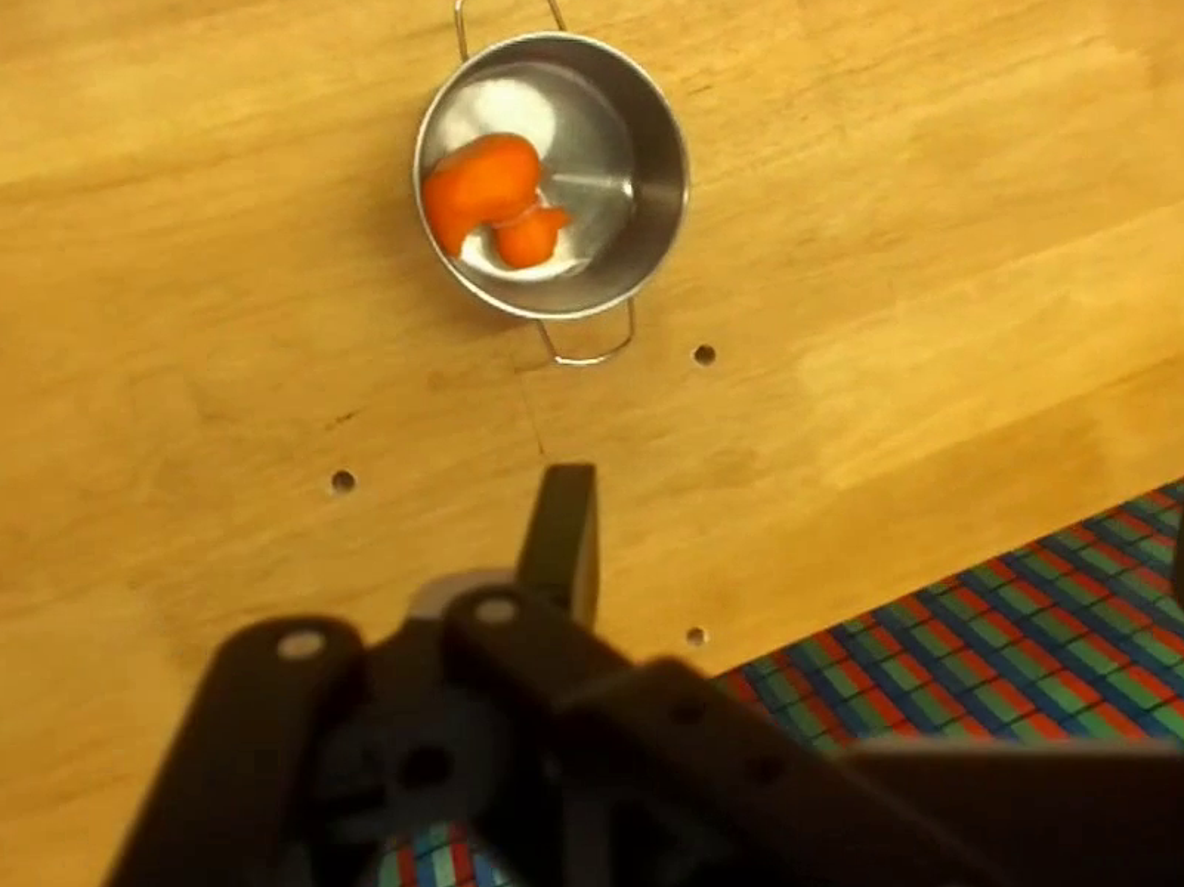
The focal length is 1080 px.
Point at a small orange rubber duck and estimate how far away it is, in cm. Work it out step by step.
Position in the image: (485, 178)
Edge pixels: (436, 237), (538, 186)
Size in pixels = sqrt((538 - 436)^2 + (237 - 186)^2) = 114 px
Actual size: about 4.0 cm
Distance = focal length * actual size / size in pixels = 1080 * 4.0 / 114 = 37.9 cm
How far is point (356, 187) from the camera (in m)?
0.413
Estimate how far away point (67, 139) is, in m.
0.381
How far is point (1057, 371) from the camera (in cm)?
53.0
